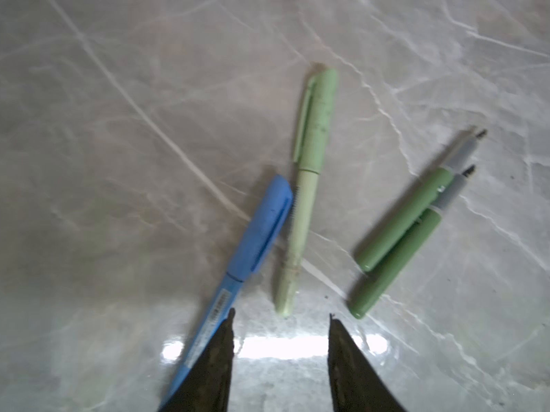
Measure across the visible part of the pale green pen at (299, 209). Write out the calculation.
Actual size ≈ 13.7 cm
Edges: (282, 315), (323, 71)
Size in pixels = √((323 − 282)² + (315 − 71)²) = 247 px
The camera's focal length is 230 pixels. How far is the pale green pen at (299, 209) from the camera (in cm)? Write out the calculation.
Depth = focal length × actual size / size in pixels = 230 × 13.7 / 247 = 12.8 cm
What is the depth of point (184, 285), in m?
0.134
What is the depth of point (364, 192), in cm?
15.1
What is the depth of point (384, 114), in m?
0.153
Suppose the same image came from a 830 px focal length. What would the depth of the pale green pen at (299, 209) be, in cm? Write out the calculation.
Depth = focal length × actual size / size in pixels = 830 × 13.7 / 247 = 46.0 cm
